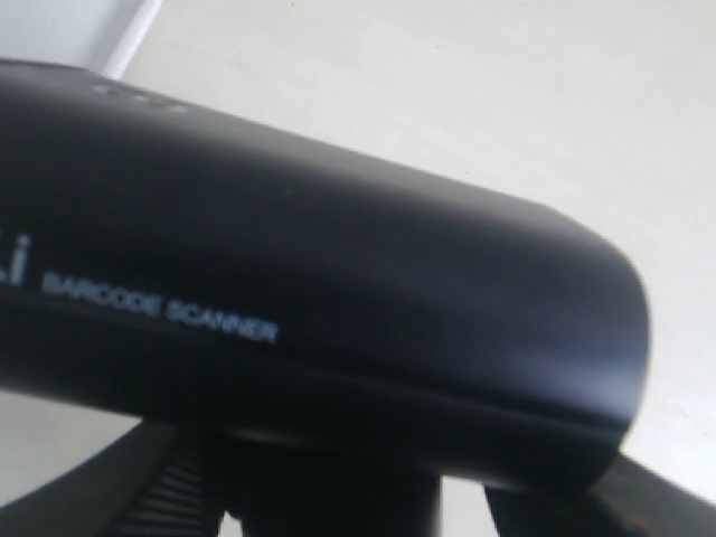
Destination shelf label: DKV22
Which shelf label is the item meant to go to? The item should go to the shelf labelled DKV22.
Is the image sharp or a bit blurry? A bit blurry.
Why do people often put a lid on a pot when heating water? A lid keeps the heat in, so the water boils sooner.
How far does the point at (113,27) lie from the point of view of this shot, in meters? Somewhere near 0.23 m.
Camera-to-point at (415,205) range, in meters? Looks like 0.07 m.
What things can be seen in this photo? A black barcode scanner, a pale surface, part of a whitish object in the top left corner, and dark gripper parts along the bottom edge.
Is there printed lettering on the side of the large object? Yes, there is.
